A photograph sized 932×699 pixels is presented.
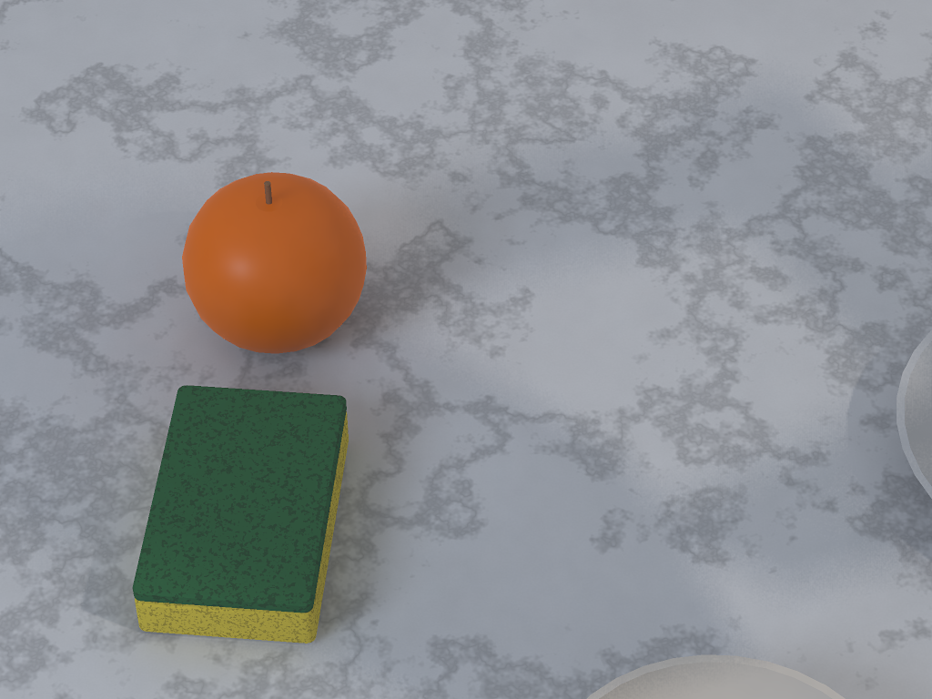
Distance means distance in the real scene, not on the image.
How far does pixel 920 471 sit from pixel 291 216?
0.26m

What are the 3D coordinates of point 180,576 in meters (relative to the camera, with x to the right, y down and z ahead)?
(-0.102, 0.081, 0.910)

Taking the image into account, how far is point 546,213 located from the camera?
106.9 cm

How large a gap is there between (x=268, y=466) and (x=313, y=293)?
0.07 m

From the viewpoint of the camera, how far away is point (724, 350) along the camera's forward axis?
1.02m

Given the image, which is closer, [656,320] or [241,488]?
[241,488]

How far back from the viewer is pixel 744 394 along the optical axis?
1.00 metres

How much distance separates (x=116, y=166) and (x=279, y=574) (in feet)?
0.84

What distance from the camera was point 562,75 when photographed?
3.701 ft

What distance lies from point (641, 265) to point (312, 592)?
8.91 inches

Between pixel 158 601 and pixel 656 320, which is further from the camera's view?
pixel 656 320

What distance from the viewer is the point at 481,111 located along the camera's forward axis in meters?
1.11

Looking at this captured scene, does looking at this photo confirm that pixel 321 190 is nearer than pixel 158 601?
No

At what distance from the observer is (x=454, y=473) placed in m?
0.97

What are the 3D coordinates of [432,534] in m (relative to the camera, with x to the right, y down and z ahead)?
(-0.012, 0.070, 0.954)

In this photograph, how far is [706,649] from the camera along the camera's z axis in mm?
918

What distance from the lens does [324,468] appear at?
944 millimetres
